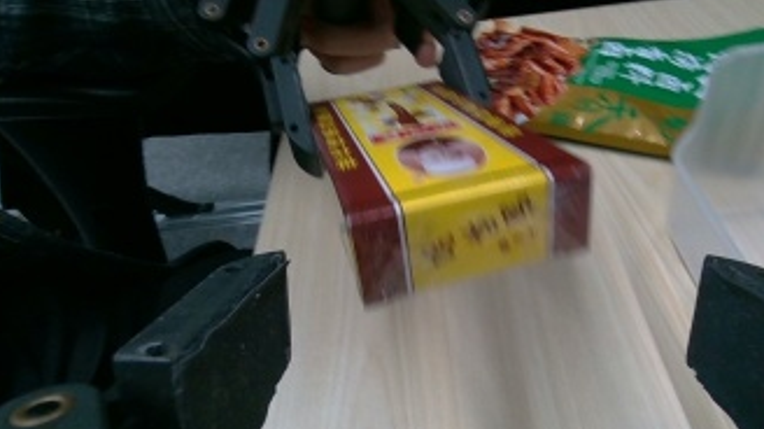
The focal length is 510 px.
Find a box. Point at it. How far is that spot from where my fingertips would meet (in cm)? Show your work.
Where the fingertips would meet: pixel (479, 269), depth ≈ 11.2 cm
Box: pixel (448, 194), depth ≈ 11.5 cm
Ahead = object depth - fingertip depth = 11.5 - 11.2 = 0.3 cm
Right of the fingertips ≈ -0.7 cm
Down from the fingertips ≈ -1.7 cm
Straight-line distance = √(ahead² + right² + down²) = √(0.3² + (-0.7)² + (-1.7)²) = 1.9 cm
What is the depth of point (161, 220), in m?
1.303
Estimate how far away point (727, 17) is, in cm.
45.5
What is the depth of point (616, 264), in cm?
26.4
